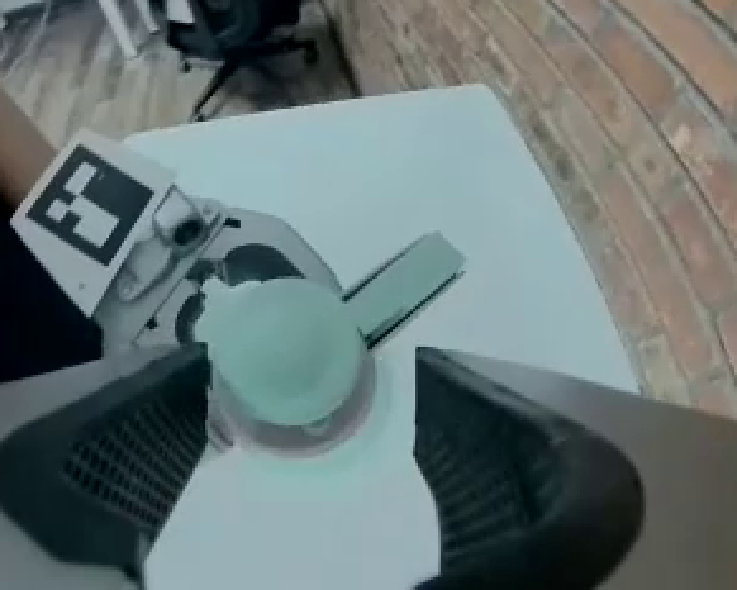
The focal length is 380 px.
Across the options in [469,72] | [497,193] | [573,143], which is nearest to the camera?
[573,143]

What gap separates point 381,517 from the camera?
1.260 feet

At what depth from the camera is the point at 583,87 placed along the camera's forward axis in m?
0.385

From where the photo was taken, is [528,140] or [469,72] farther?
[469,72]

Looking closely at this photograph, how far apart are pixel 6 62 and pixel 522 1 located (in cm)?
267.9

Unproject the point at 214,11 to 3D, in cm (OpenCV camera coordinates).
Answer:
(-48.5, -87.8, 91.7)

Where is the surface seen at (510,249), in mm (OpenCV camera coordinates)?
(178, -51, 478)

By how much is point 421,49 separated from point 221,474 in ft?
2.821

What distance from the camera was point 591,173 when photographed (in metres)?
0.430

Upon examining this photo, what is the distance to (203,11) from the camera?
0.884 meters

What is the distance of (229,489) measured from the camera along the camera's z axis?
0.374 m

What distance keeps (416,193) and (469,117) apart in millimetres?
169

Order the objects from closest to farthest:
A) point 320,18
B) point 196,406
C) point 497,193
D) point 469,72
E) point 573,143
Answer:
point 196,406 < point 573,143 < point 497,193 < point 469,72 < point 320,18

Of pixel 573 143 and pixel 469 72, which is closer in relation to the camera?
pixel 573 143

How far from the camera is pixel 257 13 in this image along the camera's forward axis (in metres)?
0.918

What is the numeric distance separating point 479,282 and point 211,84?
1404mm

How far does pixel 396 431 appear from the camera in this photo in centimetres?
40.9

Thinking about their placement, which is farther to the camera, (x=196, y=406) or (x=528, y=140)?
(x=528, y=140)

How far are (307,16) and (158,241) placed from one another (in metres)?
1.939

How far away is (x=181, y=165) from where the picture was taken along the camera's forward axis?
1.522 feet

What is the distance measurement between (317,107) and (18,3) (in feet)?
9.139

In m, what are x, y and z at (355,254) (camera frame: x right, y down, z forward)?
(-0.015, -0.047, 0.457)

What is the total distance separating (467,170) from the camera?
506 millimetres
